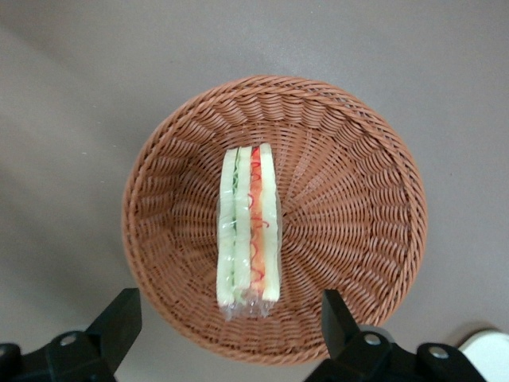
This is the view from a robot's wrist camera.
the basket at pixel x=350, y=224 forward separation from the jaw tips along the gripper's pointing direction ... 17 cm
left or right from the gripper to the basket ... right
